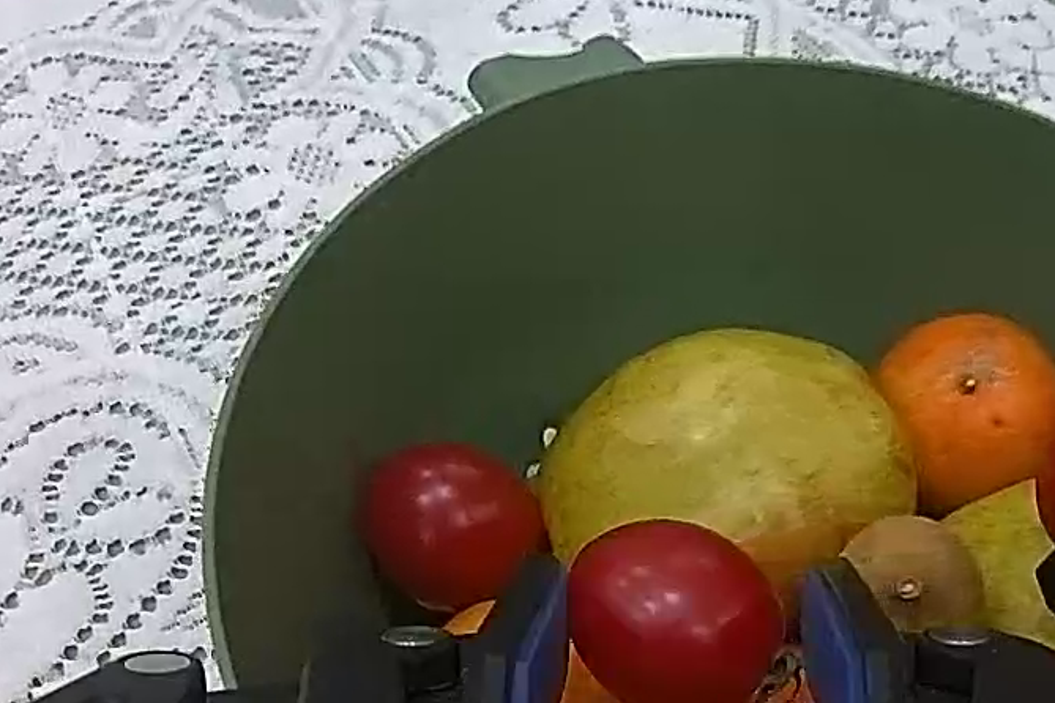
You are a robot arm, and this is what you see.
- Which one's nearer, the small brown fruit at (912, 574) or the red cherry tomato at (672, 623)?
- The red cherry tomato.
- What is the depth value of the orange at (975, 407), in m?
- 0.223 m.
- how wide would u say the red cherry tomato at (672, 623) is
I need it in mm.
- That'd be about 29 mm.
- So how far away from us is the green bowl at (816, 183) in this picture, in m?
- Maybe 0.240 m.
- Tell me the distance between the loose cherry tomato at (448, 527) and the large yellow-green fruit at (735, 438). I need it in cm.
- Best guess: 5.1 cm.
